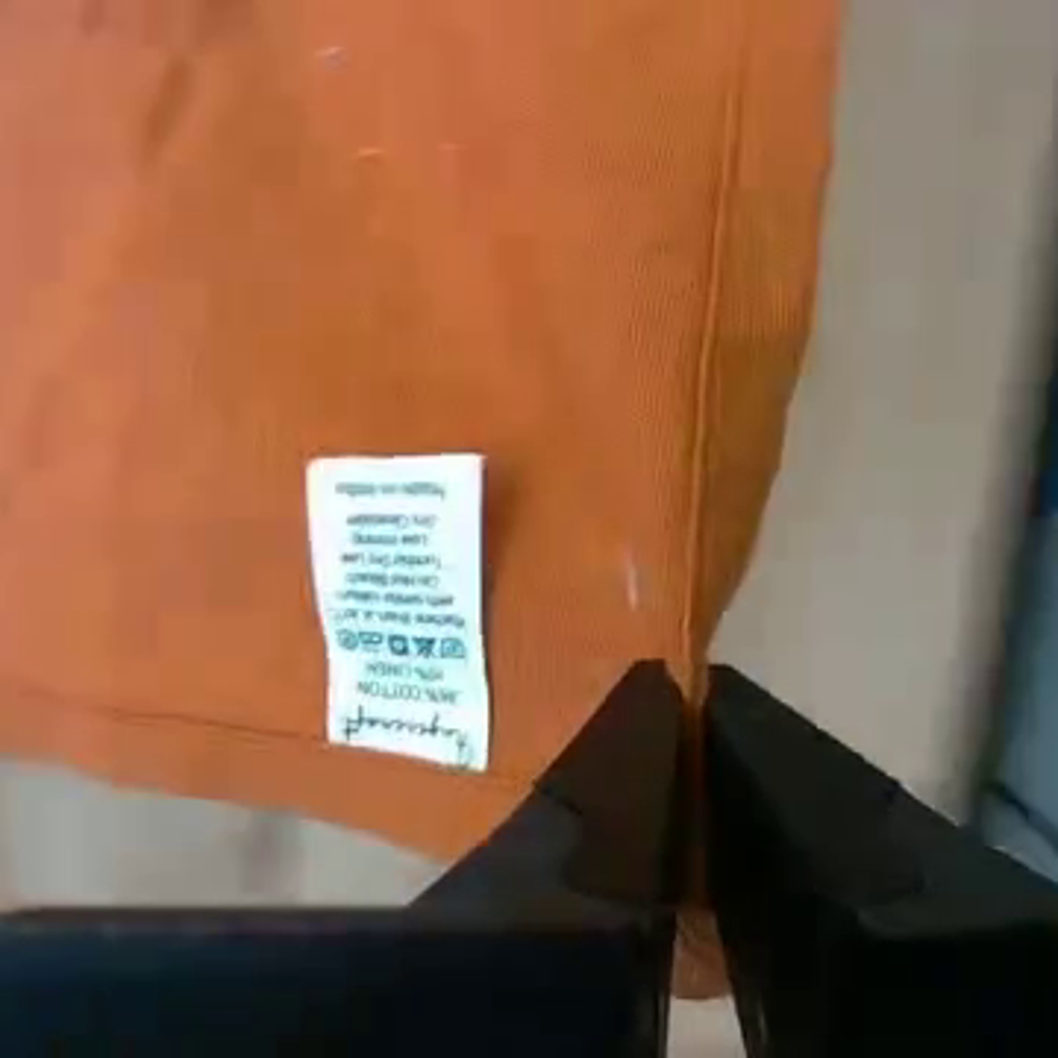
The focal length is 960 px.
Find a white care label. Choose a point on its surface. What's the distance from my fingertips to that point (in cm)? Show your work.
Where the fingertips would meet: pixel (677, 704), depth ~ 11.0 cm
White care label: pixel (398, 609), depth ~ 22.1 cm
Ahead = object depth - fingertip depth = 22.1 - 11.0 = 11.1 cm
Right of the fingertips ~ -5.4 cm
Down from the fingertips ~ -0.2 cm
Straight-line distance = sqrt(ahead**2 + right**2 + down**2) = sqrt(11.1**2 + (-5.4)**2 + (-0.2)**2) = 12.3 cm
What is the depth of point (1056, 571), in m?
0.285
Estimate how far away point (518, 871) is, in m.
0.060
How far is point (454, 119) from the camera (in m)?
0.207
